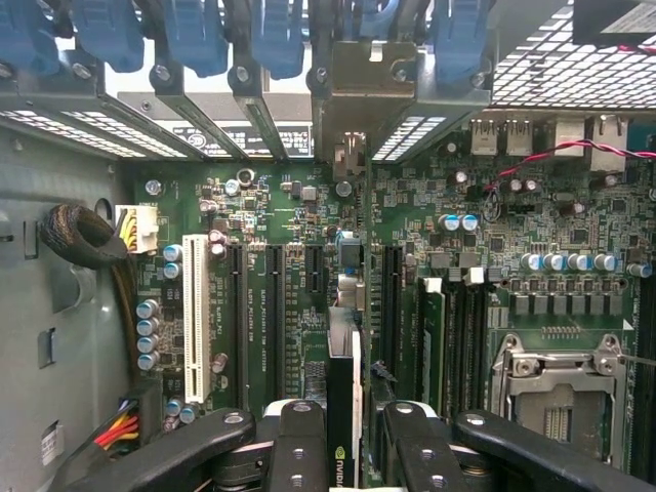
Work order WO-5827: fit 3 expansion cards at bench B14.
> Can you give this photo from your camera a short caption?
A robot gripper works inside an open computer case above a green circuit board.
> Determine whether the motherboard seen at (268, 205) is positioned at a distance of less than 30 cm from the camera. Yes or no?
yes
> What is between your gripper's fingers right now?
A black graphics card with NVIDIA branding on its edge is between my gripper's fingers.
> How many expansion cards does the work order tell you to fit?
The work order says to fit 3 expansion cards.
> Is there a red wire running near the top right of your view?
Yes, a thin red wire runs across the upper right of the view.
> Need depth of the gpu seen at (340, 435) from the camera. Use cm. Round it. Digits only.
12
